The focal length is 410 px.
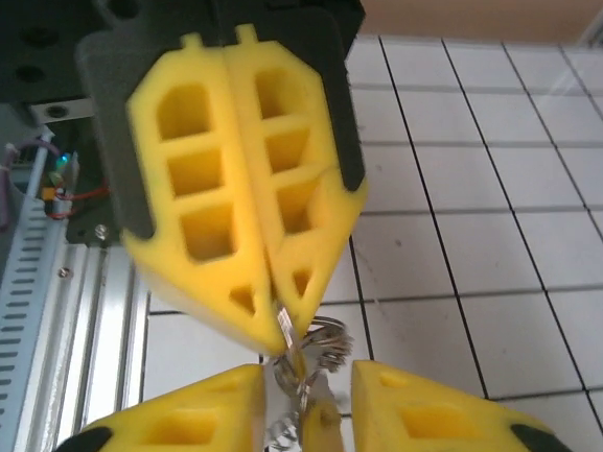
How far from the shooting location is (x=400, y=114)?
0.538 metres

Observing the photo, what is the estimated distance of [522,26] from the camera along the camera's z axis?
70.3 cm

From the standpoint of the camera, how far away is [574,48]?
667 mm

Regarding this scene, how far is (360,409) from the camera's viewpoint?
0.080 meters

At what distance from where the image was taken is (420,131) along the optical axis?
52.7 centimetres

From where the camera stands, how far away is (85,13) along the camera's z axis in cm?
8.6

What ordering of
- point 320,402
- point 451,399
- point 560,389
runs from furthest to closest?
point 560,389, point 320,402, point 451,399

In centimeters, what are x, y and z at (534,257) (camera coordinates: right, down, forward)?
(25.6, 3.4, 45.1)

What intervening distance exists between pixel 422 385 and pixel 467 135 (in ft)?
1.701

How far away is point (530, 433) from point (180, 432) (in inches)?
2.24

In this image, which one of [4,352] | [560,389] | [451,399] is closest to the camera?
[451,399]

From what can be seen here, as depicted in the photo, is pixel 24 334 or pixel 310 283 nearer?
pixel 310 283

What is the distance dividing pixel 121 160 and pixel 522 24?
2.683 ft

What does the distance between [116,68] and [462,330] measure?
1.300ft

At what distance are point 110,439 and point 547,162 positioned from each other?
0.592m

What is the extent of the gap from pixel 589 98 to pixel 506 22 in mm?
194

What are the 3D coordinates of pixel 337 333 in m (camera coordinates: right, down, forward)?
(0.010, 0.029, 0.111)

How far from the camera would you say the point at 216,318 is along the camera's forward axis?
0.083 m

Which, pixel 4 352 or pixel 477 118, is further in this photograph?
pixel 477 118

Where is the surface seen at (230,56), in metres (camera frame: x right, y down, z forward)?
(-0.014, -0.033, 0.080)

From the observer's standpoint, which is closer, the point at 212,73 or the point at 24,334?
the point at 212,73

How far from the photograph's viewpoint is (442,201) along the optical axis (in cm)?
47.4

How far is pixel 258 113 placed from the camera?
0.081 metres
